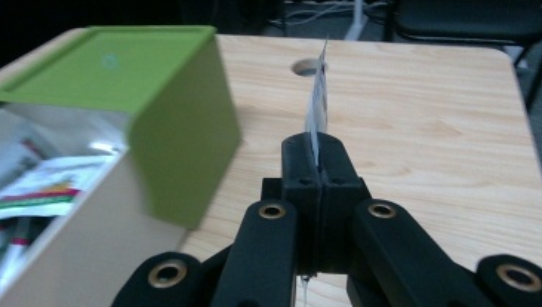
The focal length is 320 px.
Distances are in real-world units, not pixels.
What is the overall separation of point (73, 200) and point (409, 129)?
0.30 meters

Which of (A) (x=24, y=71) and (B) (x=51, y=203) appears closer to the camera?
(B) (x=51, y=203)

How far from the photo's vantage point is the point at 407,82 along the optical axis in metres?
0.39

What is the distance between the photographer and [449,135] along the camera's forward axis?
1.037 ft

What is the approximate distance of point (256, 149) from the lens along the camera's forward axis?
34.1 cm

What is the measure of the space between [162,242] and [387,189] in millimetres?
191

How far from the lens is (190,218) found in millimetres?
265

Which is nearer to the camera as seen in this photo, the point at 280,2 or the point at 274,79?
the point at 274,79

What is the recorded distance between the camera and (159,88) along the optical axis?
0.21 m

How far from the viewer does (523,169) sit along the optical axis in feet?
0.90

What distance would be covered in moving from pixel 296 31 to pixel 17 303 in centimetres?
185.7

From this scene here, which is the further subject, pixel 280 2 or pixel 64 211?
pixel 280 2

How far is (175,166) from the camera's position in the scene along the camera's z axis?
23.7cm

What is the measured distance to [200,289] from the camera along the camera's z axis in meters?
0.06

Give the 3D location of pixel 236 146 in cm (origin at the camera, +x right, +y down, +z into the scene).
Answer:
(-3.6, -0.8, 34.0)

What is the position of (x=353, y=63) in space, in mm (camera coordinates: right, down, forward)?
(113, -124, 436)

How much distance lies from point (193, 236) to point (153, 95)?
0.13 meters

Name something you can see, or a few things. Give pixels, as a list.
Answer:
- thin packet [319, 95]
